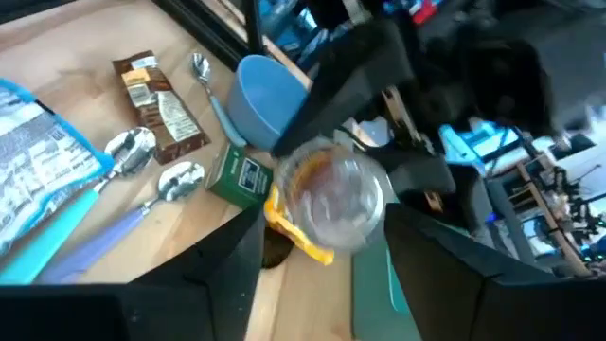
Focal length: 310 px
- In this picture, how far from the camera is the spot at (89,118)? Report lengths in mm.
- roughly 298mm
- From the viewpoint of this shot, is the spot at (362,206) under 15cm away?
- yes
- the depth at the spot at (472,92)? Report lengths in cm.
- roughly 16.7cm
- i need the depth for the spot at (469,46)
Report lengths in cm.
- roughly 15.3cm
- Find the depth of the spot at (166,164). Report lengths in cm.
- roughly 33.1cm
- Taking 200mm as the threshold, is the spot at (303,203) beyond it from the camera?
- no
